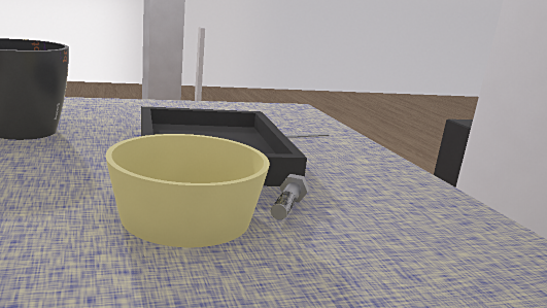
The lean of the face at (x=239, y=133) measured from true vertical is 90 deg.
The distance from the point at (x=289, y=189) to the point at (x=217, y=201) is 90 mm.
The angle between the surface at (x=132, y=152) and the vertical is 11 deg.
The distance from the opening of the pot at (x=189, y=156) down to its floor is 38 mm.
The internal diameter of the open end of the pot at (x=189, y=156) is 96 mm.
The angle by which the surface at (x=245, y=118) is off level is 90 deg.
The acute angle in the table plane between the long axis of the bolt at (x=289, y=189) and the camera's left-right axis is 76 deg.
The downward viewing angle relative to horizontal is 17 deg.
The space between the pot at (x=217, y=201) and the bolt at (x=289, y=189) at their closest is 11 mm.
